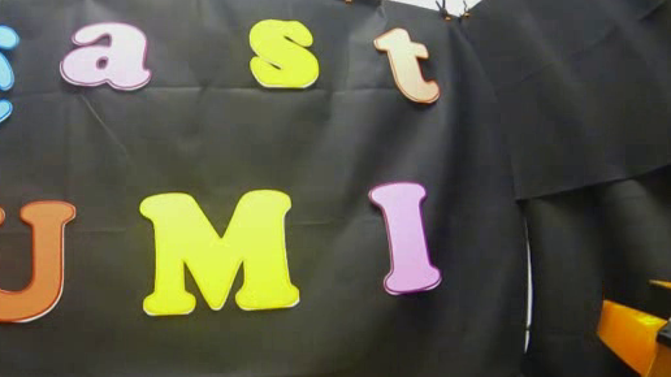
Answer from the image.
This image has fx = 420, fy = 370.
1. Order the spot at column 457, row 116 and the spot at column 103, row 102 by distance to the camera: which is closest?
That would be the spot at column 103, row 102.
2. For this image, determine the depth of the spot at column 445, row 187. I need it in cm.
Roughly 105.7 cm from the viewpoint.
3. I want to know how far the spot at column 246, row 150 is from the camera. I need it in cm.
About 93.4 cm from the camera.
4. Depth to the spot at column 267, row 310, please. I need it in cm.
82.0 cm.
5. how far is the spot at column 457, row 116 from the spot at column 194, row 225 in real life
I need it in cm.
Looks like 80.9 cm.
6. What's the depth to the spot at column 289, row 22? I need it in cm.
111.8 cm.
